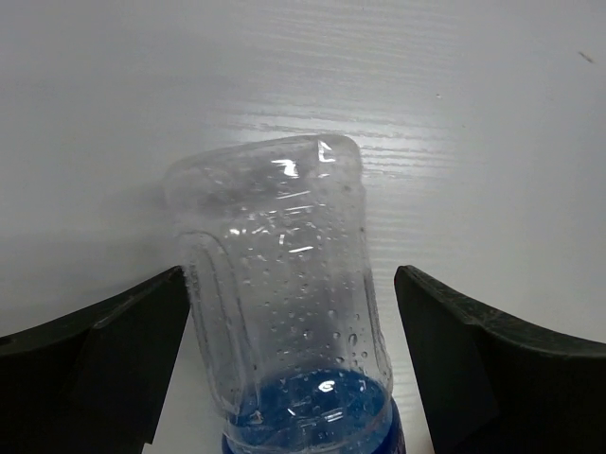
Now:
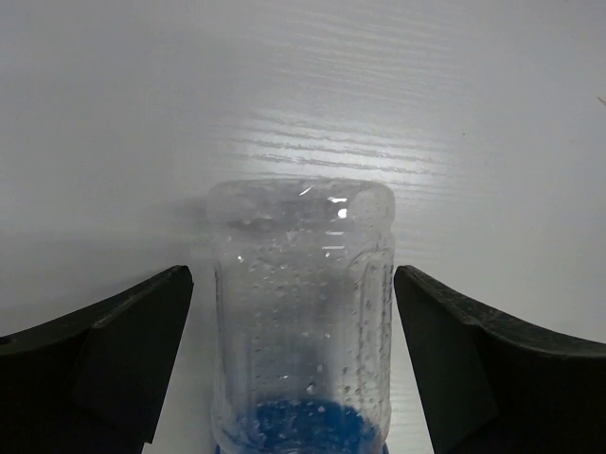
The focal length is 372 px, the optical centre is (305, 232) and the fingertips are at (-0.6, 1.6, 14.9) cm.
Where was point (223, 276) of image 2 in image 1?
[193, 260]
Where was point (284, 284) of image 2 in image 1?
[256, 261]
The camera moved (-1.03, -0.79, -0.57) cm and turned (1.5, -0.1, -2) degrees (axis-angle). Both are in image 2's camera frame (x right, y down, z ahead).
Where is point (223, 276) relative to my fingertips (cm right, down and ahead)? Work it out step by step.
Same point in image 1: (193, 260)
Lens distortion: small
With the camera's turn undone = (193, 260) rotated by (-1.5, 0.1, 2) degrees = (192, 266)
Parallax in x = 192 - 223 = -31 px
Pixels from centre = 192 - 305 = -113 px
Depth = (focal length * move right - pixels from centre * move ahead) / parallax = (372 * (-1.03) - (-113) * (-0.57)) / (-31) = (-383.16 - 64.41) / (-31) = -447.57 / (-31) = 14.4 cm
Right of the camera = (x - centre x) * depth / focal length = (223 - 305) * 14.4 / 372 = -3.2 cm
Down from the camera = (y - centre y) * depth / focal length = (276 - 232) * 14.4 / 372 = 1.7 cm
Offset = (right, down, depth) - fingertips = (-3.2, 1.7, 14.4) - (-0.6, 1.6, 14.9) = (-2.6, 0.1, -0.5) cm
Between the fingers? maybe
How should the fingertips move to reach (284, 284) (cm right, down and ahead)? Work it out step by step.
Same point in image 1: (256, 261)
Lens distortion: small
With the camera's turn undone = (256, 261) rotated by (-1.5, 0.1, 2) degrees = (255, 269)
Parallax in x = 255 - 284 = -29 px
Pixels from centre = 255 - 305 = -50 px
Depth = (focal length * move right - pixels from centre * move ahead) / parallax = (372 * (-1.03) - (-50) * (-0.57)) / (-29) = (-383.16 - 28.5) / (-29) = -411.66 / (-29) = 14.2 cm
Right of the camera = (x - centre x) * depth / focal length = (284 - 305) * 14.2 / 372 = -0.8 cm
Down from the camera = (y - centre y) * depth / focal length = (284 - 232) * 14.2 / 372 = 2.0 cm
Offset = (right, down, depth) - fingertips = (-0.8, 2.0, 14.2) - (-0.6, 1.6, 14.9) = (-0.2, 0.4, -0.7) cm
Between the fingers? yes
